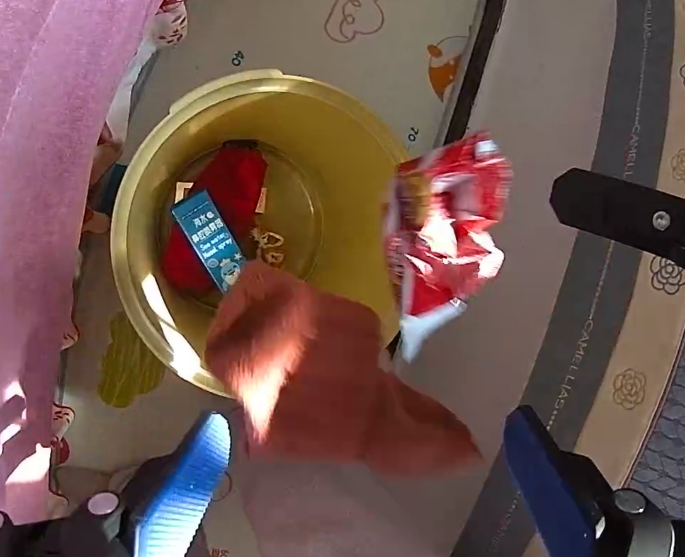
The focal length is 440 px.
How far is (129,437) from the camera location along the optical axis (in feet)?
1.949

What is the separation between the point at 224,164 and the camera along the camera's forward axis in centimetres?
53.0

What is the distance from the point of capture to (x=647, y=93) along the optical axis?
0.321m

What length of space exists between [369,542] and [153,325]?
0.258m

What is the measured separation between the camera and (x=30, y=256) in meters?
0.202

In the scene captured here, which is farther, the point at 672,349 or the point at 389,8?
the point at 389,8

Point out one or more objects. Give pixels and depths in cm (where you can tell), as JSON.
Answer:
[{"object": "red-and-white crumpled wrapper", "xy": [447, 227], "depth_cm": 16.9}, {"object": "yellow bin", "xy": [151, 224]}, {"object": "cartoon play mat", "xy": [350, 11], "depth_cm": 61.4}, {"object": "blue box", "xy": [214, 242], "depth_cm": 49.9}, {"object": "red bag", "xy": [231, 176], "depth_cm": 53.1}]

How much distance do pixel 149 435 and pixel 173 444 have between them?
1.71 inches

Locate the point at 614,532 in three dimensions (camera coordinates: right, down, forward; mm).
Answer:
(55, 52, 65)

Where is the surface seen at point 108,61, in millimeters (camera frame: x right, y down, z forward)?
(-135, -126, 202)

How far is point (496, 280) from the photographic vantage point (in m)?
0.514

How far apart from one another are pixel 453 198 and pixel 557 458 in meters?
0.108

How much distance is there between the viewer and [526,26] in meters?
0.574

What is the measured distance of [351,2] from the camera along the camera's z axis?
2.005ft

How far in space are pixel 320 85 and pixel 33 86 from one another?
0.247m

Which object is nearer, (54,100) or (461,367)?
(54,100)

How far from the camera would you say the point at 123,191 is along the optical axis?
0.307m
